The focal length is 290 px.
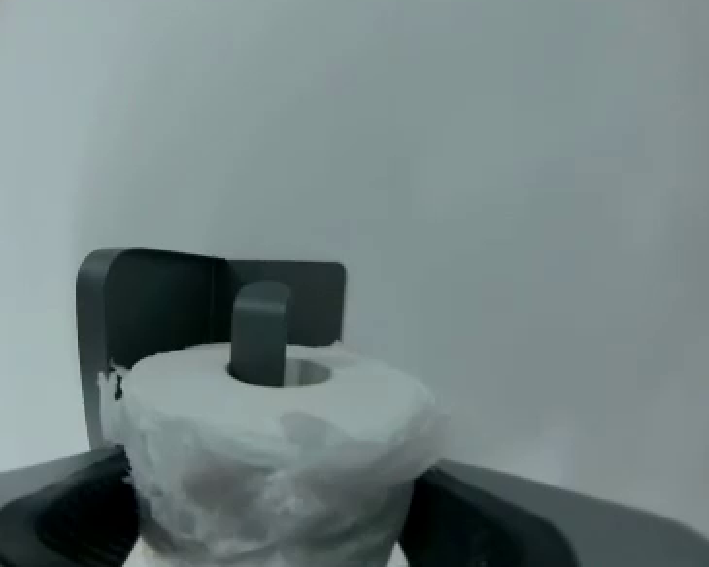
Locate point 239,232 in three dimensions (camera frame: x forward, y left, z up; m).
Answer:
(0.192, 0.078, 0.037)

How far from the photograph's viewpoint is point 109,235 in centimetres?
20.6

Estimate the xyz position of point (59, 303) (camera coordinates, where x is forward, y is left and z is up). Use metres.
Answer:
(0.216, 0.318, -0.016)

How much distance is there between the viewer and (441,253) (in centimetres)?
18.0

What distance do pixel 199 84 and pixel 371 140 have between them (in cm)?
15.3

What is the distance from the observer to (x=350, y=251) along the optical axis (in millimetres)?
185

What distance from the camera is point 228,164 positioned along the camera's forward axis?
19.4cm

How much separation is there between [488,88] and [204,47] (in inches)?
8.75

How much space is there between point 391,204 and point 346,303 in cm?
6.6

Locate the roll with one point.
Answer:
(274, 486)

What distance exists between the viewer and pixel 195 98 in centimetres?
19.7

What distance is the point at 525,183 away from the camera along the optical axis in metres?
0.17

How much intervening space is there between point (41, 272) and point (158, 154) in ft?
0.74

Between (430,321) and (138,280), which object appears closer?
(138,280)

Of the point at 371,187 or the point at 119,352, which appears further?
the point at 371,187

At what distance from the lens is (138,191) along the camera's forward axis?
20.3cm

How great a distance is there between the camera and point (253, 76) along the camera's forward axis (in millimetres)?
192
